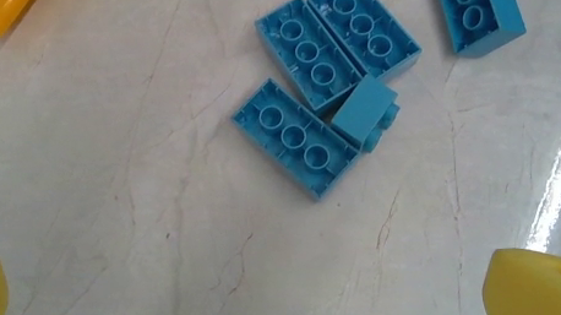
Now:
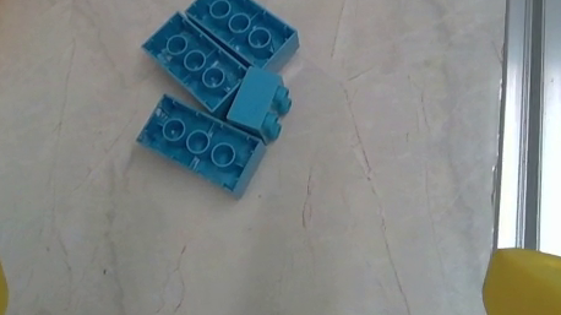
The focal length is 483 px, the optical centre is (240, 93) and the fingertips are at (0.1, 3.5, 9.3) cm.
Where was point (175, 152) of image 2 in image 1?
[266, 140]
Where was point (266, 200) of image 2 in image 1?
[344, 210]
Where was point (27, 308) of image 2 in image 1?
[86, 249]
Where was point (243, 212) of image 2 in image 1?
[318, 216]
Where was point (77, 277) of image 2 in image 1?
[140, 233]
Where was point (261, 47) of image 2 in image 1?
[378, 55]
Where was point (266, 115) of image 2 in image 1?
[372, 130]
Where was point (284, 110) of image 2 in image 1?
[386, 127]
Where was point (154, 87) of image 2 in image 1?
[255, 65]
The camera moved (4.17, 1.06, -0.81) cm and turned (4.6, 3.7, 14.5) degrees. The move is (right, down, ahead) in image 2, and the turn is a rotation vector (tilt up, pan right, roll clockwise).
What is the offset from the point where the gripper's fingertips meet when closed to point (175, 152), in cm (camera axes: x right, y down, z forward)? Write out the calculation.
In image 1: (266, 140)
Lens distortion: small
Corrected for the turn = (266, 140) rotated by (-4.6, -3.7, -14.5) degrees = (251, 175)
Disparity in x = 251 − 175 = 76 px
Pixels from centre = 251 − 240 = 11 px
Depth = (focal length × move right − pixels from centre × move ahead) ÷ disparity = (483 × 4.17 − 11 × (-0.81)) ÷ 76 = (2014.11 − (-8.91)) ÷ 76 = 2023.02 ÷ 76 = 26.6 cm
Right of the camera = (x − centre x) × depth ÷ focal length = (175 − 240) × 26.6 ÷ 483 = -3.6 cm
Down from the camera = (y − centre y) × depth ÷ focal length = (152 − 93) × 26.6 ÷ 483 = 3.2 cm
From the fingertips = (right, down, depth) − fingertips = (-3.6, 3.2, 26.6) − (0.1, 3.5, 9.3) = (-3.7, -0.3, 17.3) cm
If I closed now, would that point be between the fingertips? no
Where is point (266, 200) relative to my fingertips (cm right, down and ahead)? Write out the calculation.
In image 1: (344, 210)
Lens distortion: small
Corrected for the turn = (344, 210) rotated by (-4.6, -3.7, -14.5) degrees = (345, 223)
Disparity in x = 345 − 266 = 79 px
Pixels from centre = 345 − 240 = 105 px
Depth = (focal length × move right − pixels from centre × move ahead) ÷ disparity = (483 × 4.17 − 105 × (-0.81)) ÷ 79 = (2014.11 − (-85.05)) ÷ 79 = 2099.16 ÷ 79 = 26.6 cm
Right of the camera = (x − centre x) × depth ÷ focal length = (266 − 240) × 26.6 ÷ 483 = 1.4 cm
Down from the camera = (y − centre y) × depth ÷ focal length = (200 − 93) × 26.6 ÷ 483 = 5.9 cm
From the fingertips = (right, down, depth) − fingertips = (1.4, 5.9, 26.6) − (0.1, 3.5, 9.3) = (1.3, 2.4, 17.3) cm
If I closed now, would that point be between the fingertips? no
